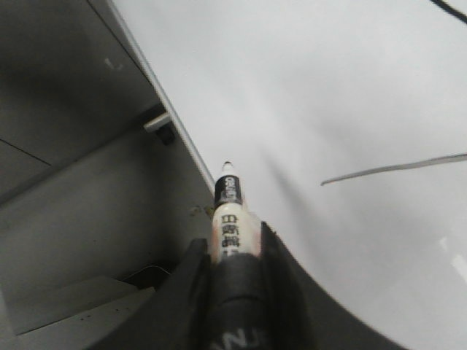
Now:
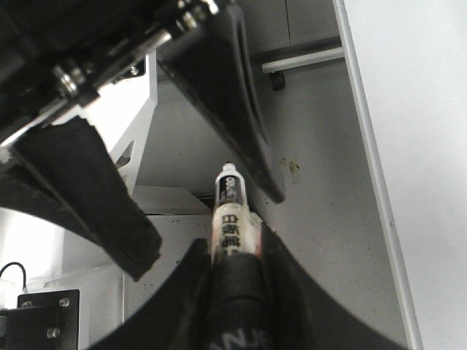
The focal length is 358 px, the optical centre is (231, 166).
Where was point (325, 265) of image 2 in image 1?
hidden
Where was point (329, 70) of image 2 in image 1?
hidden
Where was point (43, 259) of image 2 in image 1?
out of view
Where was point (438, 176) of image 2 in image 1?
[257, 185]
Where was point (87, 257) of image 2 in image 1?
out of view
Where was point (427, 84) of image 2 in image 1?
[220, 108]
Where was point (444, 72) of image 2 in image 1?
[225, 95]
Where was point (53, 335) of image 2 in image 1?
out of view
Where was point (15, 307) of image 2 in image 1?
out of view
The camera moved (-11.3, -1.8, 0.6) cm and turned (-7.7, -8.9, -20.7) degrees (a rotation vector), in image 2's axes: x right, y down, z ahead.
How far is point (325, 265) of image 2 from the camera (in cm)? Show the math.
Same point in image 1: hidden, so can't triangulate
Estimated depth ≈ 101.3 cm
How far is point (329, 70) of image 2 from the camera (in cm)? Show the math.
Same point in image 1: hidden, so can't triangulate
Estimated depth ≈ 119.0 cm
